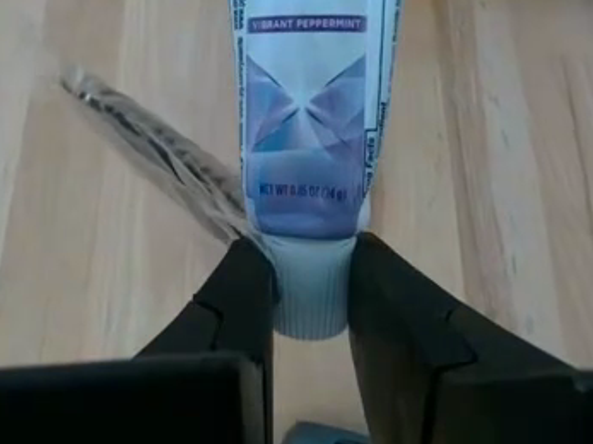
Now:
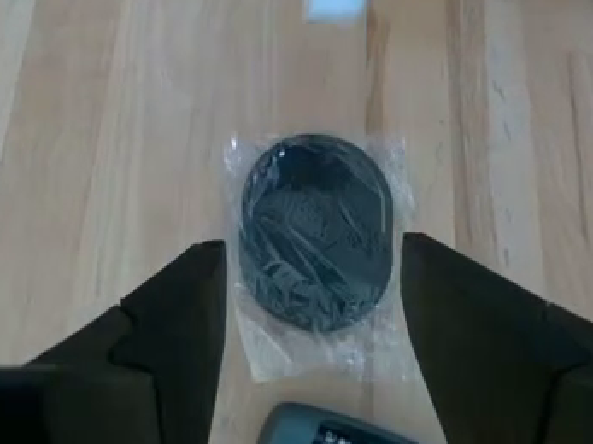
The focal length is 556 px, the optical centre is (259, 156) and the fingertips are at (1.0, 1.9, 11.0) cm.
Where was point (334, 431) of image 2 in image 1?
out of view
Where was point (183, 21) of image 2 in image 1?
[178, 57]
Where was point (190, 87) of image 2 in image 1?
[189, 121]
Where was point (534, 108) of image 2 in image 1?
[531, 114]
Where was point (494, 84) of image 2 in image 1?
[489, 94]
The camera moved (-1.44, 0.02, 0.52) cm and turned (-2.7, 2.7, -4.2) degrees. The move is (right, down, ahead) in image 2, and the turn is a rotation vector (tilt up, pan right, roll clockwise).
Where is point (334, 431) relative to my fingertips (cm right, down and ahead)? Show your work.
Same point in image 1: out of view, so can't triangulate
Estimated depth ≈ 22.6 cm
Right of the camera = (x − centre x) × depth / focal length = (334 − 259) × 22.6 / 556 = 3.0 cm
Down from the camera = (y − centre y) × depth / focal length = (431 − 156) × 22.6 / 556 = 11.2 cm
Offset = (right, down, depth) − fingertips = (3.0, 11.2, 22.6) − (1.0, 1.9, 11.0) = (2.0, 9.3, 11.6) cm
Is that point where the fingertips would close? no
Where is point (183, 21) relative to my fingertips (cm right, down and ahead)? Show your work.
Same point in image 1: (178, 57)
Lens distortion: small
Corrected for the turn = (178, 57) rotated by (2.7, -2.7, 4.2) degrees = (159, 22)
Parallax in x = 159 − 183 = -24 px
Pixels from centre = 159 − 259 = -100 px
Depth = (focal length × move right − pixels from centre × move ahead) / parallax = (556 × (-1.44) − (-100) × 0.52) / (-24) = (-800.64 − (-52)) / (-24) = -748.64 / (-24) = 31.2 cm
Right of the camera = (x − centre x) × depth / focal length = (183 − 259) × 31.2 / 556 = -4.3 cm
Down from the camera = (y − centre y) × depth / focal length = (21 − 156) × 31.2 / 556 = -7.6 cm
Offset = (right, down, depth) − fingertips = (-4.3, -7.6, 31.2) − (1.0, 1.9, 11.0) = (-5.3, -9.5, 20.2) cm
Is that point where the fingertips would close? no
